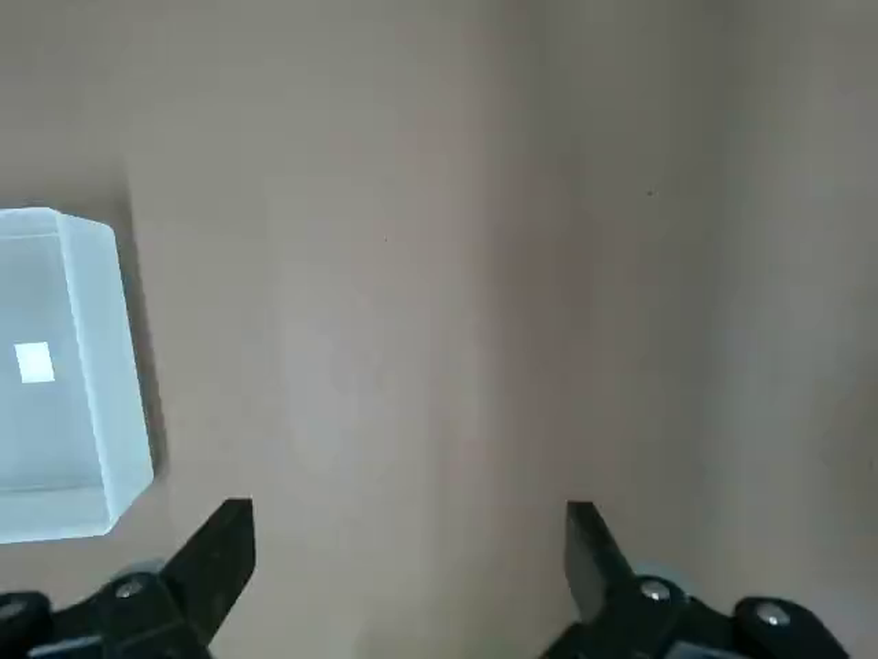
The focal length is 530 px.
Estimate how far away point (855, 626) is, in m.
0.679
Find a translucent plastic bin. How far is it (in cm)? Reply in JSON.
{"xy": [74, 445], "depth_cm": 61.4}
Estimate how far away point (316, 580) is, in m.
0.651
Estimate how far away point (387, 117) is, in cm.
57.6
